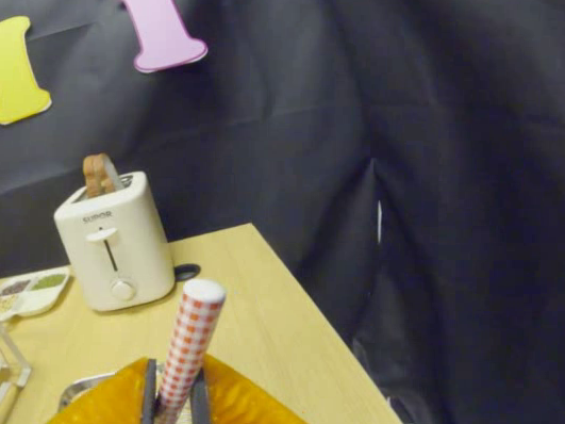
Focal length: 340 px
### Please determine whether the spot at pixel (70, 193) is closer to the camera than the checked spoon handle at (189, 343). (Y/N)
N.

### What's the distance from my viewpoint to the spot at pixel (194, 5)? I need it in cm.
About 64.4 centimetres.

### What is the distance between the camera and the spot at pixel (171, 9)? I need it in cm.
About 62.8 centimetres.

### Estimate how far from the lens the spot at pixel (53, 32) is. I need it in cm.
About 54.3 centimetres.

